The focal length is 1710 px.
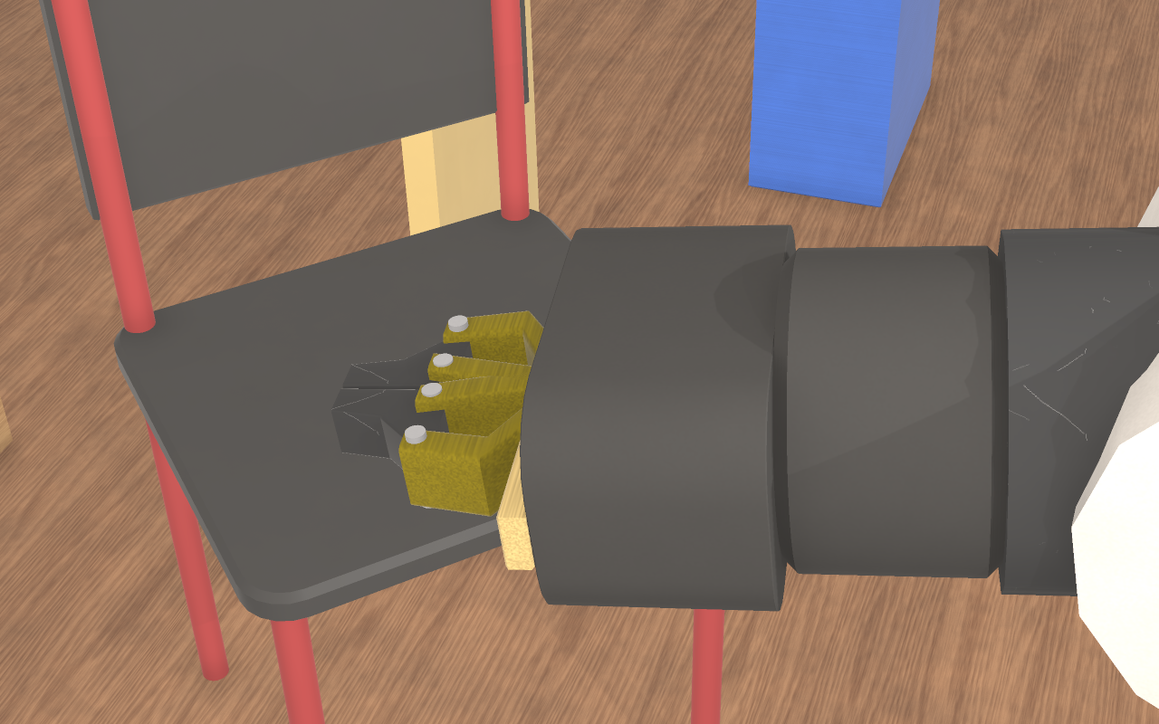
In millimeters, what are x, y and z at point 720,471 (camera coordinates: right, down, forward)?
(27, 21, 326)

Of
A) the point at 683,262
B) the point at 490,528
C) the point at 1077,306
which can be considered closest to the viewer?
the point at 1077,306

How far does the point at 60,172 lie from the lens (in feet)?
8.79

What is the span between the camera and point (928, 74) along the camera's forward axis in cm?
278.3

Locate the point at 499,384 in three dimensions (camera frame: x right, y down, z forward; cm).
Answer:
(-1.7, 0.5, 37.2)

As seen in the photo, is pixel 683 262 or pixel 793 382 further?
pixel 683 262

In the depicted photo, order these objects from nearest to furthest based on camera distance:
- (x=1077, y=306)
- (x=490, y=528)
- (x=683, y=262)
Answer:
(x=1077, y=306)
(x=683, y=262)
(x=490, y=528)

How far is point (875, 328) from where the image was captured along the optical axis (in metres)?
0.33

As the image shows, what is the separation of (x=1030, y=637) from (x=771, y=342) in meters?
1.60

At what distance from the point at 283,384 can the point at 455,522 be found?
0.789ft

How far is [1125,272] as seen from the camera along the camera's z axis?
0.33 m

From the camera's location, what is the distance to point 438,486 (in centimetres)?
36.2

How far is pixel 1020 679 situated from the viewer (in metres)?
1.80

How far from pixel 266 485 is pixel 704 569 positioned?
1.08 m

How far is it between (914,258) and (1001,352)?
30 mm

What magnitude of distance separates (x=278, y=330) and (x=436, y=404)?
1.20m

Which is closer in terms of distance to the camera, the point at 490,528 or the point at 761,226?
the point at 761,226

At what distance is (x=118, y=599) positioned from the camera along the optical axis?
6.321ft

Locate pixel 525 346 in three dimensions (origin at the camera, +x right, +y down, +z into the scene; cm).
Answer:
(-1.2, -0.4, 39.1)

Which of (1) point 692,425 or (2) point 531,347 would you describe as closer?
(1) point 692,425

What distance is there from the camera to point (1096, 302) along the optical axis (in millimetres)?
325

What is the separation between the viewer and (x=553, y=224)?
1.68 metres

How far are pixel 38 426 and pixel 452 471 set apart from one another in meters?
1.94
